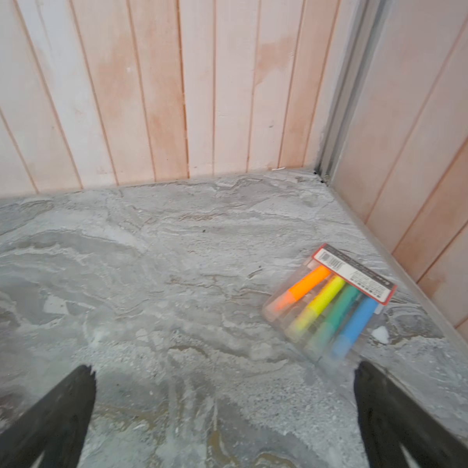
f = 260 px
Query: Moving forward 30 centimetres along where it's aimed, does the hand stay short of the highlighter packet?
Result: No.
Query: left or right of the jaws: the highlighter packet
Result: Right.
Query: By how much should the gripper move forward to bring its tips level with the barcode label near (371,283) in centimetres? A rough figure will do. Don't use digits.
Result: Eighteen centimetres.
